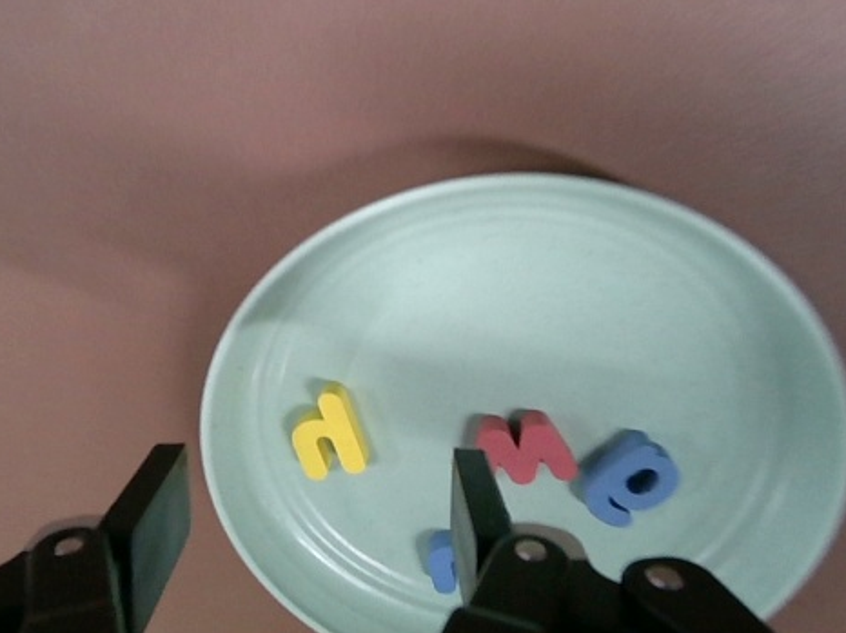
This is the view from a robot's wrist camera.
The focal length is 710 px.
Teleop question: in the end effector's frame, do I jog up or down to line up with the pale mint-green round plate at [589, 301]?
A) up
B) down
A
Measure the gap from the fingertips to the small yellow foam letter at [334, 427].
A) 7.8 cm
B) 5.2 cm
A
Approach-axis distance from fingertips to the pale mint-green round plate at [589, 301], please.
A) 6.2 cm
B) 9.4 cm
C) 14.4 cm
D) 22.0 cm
A
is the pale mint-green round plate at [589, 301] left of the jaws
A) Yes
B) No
B
